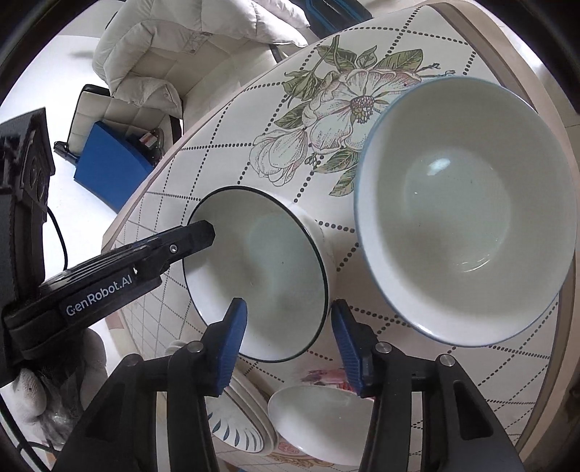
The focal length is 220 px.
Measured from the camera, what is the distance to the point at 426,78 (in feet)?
0.324

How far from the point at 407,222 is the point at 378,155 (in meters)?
0.067

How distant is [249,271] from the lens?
16.8 centimetres

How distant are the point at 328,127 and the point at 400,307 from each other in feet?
0.418

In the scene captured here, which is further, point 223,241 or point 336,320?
point 223,241

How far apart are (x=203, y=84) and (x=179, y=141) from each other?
54.1 centimetres

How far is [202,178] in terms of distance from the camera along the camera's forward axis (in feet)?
0.697

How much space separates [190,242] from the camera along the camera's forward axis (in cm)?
12.9

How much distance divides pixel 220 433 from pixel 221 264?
0.993 ft

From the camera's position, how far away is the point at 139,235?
0.313m

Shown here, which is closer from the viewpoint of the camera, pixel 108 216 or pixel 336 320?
pixel 336 320

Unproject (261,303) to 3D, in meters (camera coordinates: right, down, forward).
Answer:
(-0.019, 0.042, 0.163)

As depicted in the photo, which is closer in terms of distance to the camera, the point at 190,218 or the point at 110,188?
the point at 190,218

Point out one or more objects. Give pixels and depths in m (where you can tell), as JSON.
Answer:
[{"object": "blue-rimmed bowl", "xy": [468, 218], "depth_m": 0.108}, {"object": "rose-patterned bowl", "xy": [319, 421]}, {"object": "table", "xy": [232, 153], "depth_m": 0.188}, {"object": "black-rimmed bowl", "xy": [276, 276], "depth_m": 0.164}, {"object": "desk", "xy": [232, 120], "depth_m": 0.181}]

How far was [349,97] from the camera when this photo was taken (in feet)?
0.427

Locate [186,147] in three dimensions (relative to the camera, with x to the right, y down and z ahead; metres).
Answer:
(-0.116, -0.113, 0.218)

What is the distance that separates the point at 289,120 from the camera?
0.513 feet

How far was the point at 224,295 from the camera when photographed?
16.3 cm
